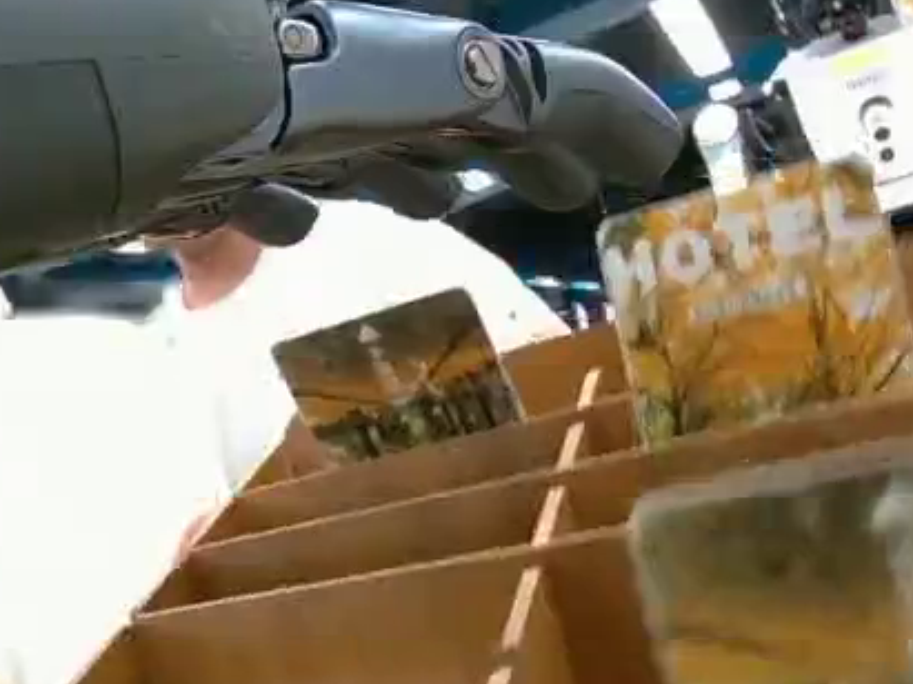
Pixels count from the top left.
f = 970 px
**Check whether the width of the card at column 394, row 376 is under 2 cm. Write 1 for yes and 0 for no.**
0

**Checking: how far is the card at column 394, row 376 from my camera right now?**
Roughly 0.218 m

